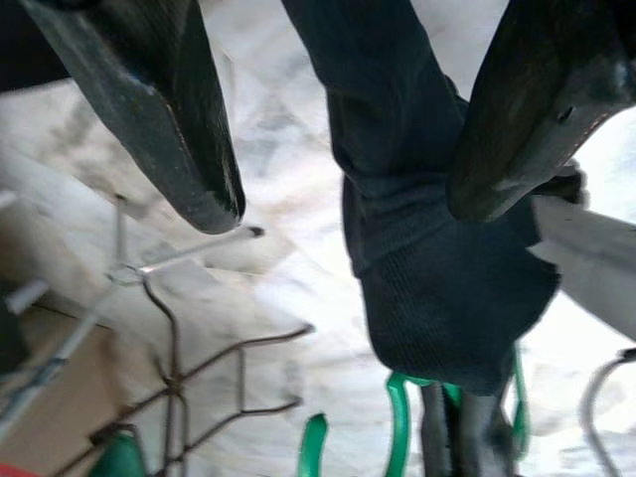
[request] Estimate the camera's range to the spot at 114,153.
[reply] about 1.07 m
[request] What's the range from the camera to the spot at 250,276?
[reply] about 1.19 m
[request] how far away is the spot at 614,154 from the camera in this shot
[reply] about 0.82 m
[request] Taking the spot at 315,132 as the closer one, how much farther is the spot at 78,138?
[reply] about 0.15 m
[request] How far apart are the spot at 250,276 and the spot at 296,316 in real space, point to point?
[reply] about 0.19 m
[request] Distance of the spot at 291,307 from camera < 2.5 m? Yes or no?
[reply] yes
